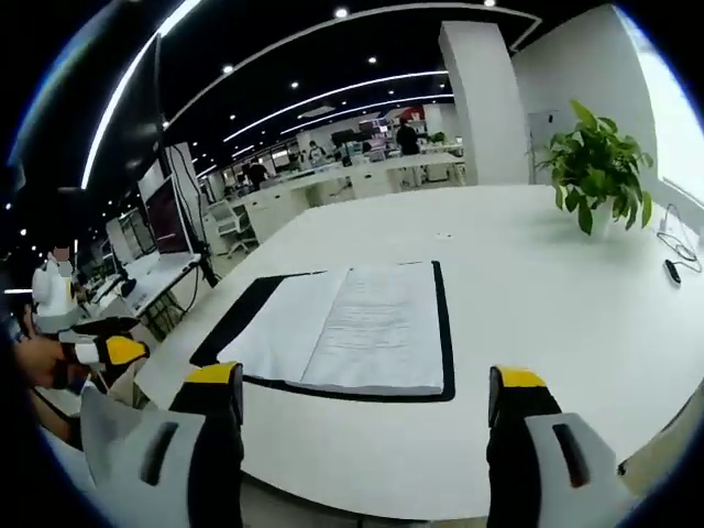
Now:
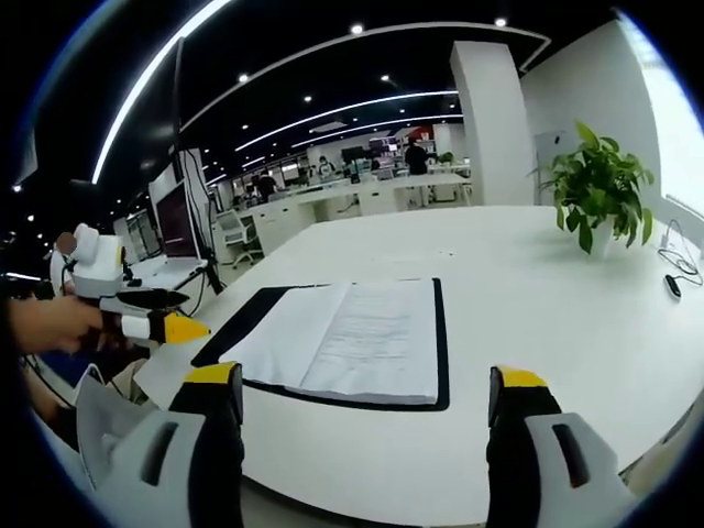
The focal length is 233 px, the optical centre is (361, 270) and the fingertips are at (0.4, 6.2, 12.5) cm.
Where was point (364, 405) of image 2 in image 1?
[368, 397]
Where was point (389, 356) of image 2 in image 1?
[392, 346]
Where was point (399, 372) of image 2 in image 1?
[403, 362]
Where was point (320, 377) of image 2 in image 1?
[321, 370]
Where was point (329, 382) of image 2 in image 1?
[331, 375]
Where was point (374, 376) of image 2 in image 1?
[377, 367]
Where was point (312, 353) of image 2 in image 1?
[312, 345]
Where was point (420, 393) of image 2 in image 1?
[424, 383]
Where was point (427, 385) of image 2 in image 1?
[431, 375]
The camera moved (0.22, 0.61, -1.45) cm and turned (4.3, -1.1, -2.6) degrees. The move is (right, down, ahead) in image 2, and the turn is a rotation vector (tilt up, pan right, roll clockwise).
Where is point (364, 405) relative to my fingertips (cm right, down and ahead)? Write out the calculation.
Same point in image 1: (368, 397)
Lens distortion: too large to triangulate
Depth by eye ≈ 25.8 cm
Right of the camera ≈ 0.4 cm
Down from the camera ≈ 17.1 cm
Offset = (right, down, depth) − fingertips = (0.4, 17.1, 25.8) − (0.4, 6.2, 12.5) = (0.0, 10.9, 13.3) cm
Is that point where the fingertips would close? no
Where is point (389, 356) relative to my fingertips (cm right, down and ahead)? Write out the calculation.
Same point in image 1: (392, 346)
Lens distortion: too large to triangulate
Depth by eye ≈ 31.2 cm
Right of the camera ≈ 4.1 cm
Down from the camera ≈ 12.3 cm
Offset = (right, down, depth) − fingertips = (4.1, 12.3, 31.2) − (0.4, 6.2, 12.5) = (3.7, 6.1, 18.7) cm
Is that point where the fingertips would close? no
